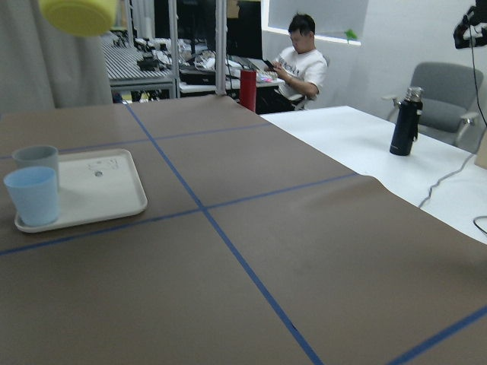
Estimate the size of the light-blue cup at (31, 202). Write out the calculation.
Actual size: about 10.5 cm
Endpoints: (29, 167), (34, 226)
Size in pixels = sqrt((34 - 29)^2 + (226 - 167)^2) = 59 px
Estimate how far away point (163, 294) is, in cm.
48.2
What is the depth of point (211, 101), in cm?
138.9
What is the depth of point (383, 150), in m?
1.279
